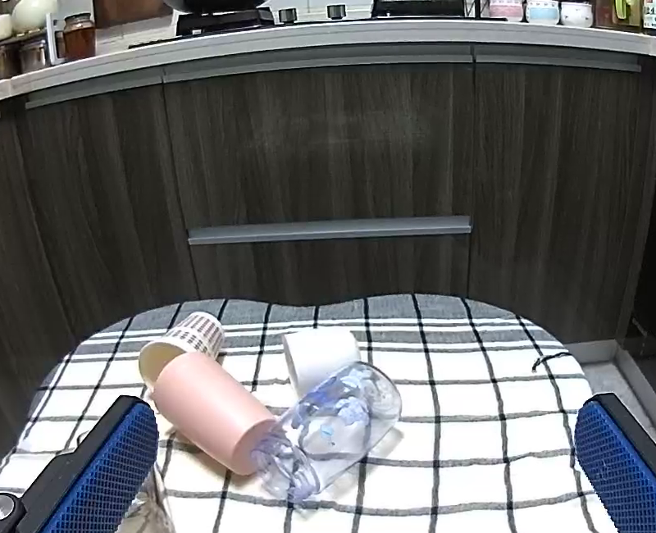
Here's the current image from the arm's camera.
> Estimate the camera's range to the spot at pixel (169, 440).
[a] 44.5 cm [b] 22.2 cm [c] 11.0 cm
[a] 44.5 cm
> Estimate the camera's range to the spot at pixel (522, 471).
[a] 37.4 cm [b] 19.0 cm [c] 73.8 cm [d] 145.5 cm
[a] 37.4 cm
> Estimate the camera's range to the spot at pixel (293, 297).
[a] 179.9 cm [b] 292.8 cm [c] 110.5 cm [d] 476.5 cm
[c] 110.5 cm
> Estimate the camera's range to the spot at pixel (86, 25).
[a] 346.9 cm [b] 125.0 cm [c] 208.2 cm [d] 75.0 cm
[b] 125.0 cm
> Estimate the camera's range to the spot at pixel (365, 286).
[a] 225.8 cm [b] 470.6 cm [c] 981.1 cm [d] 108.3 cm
[d] 108.3 cm
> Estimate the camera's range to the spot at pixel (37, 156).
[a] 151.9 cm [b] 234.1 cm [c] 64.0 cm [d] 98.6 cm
[d] 98.6 cm
